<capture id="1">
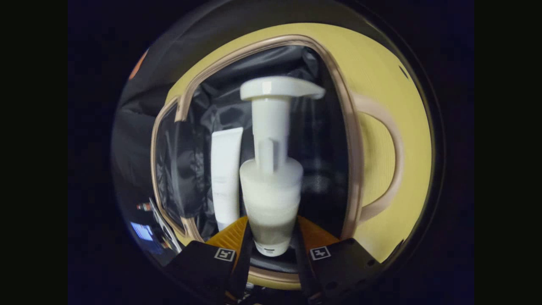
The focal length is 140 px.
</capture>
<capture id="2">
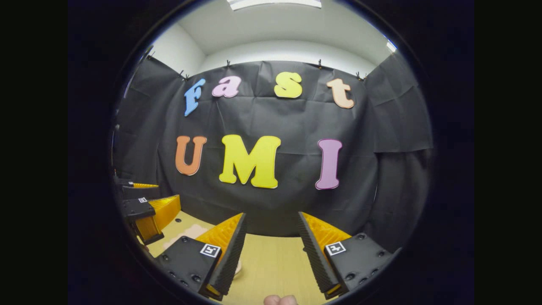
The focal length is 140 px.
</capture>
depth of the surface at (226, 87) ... 31.3 inches
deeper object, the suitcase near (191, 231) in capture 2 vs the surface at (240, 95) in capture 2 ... the surface at (240, 95) in capture 2
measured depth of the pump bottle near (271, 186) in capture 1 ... 2.9 inches
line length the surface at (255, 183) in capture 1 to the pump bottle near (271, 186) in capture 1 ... 0.4 inches
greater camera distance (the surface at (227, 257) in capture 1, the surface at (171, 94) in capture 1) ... the surface at (171, 94) in capture 1
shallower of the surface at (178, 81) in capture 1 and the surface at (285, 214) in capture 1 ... the surface at (285, 214) in capture 1
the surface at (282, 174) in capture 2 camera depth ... 29.9 inches
